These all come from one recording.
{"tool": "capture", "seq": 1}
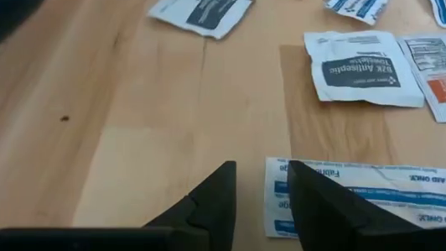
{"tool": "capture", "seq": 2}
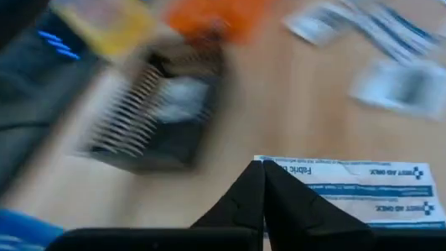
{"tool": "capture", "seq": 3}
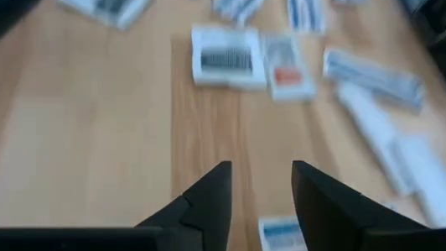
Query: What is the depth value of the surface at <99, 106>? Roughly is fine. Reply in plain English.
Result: Roughly 169 mm from the viewpoint.
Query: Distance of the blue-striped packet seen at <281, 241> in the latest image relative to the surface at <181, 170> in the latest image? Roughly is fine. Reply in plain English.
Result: About 68 mm, straight-line.
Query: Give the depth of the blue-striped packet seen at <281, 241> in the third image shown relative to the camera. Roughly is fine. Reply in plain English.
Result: Its depth is about 145 mm.
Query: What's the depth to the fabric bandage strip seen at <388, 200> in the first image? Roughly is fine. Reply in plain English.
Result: Depth: 103 mm.
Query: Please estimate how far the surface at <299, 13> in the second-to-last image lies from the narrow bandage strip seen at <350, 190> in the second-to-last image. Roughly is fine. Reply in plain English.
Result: ~240 mm
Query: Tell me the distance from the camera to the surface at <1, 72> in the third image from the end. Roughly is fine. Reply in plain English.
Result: Somewhere near 158 mm.
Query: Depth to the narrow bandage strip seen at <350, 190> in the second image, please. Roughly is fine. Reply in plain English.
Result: Roughly 172 mm.
